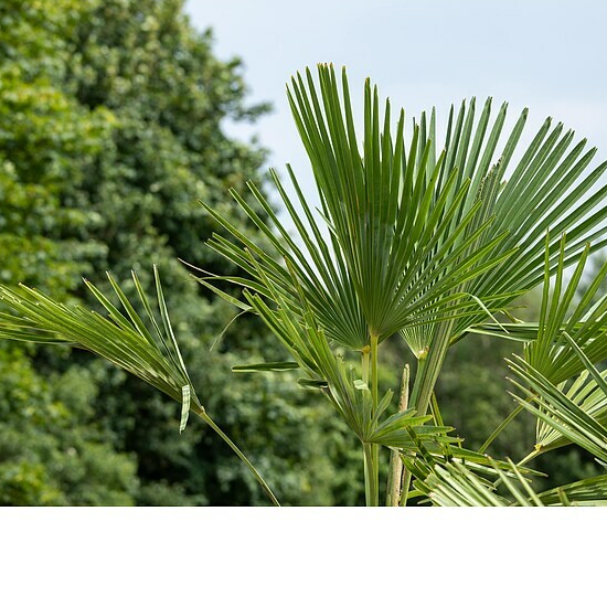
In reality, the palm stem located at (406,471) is 0.02 m wide.
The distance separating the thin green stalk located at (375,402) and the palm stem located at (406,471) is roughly 0.44 m.
